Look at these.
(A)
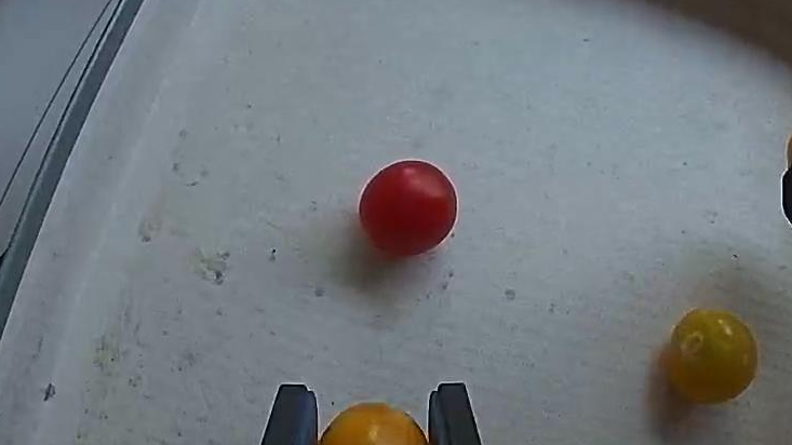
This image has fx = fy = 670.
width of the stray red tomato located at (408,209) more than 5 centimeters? No.
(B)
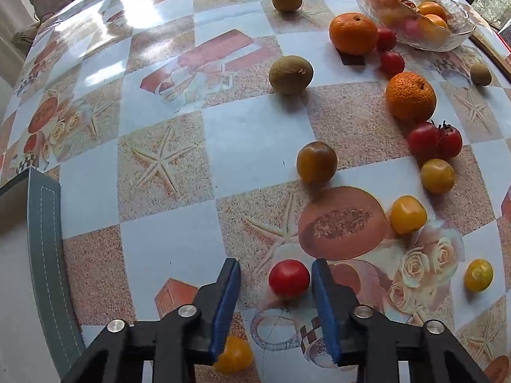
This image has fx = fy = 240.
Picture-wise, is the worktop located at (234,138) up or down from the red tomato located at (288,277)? up
